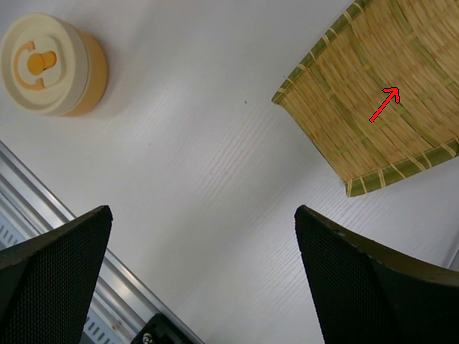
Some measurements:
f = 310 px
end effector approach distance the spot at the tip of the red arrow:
166 mm
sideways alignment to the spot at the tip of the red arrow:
185 mm right
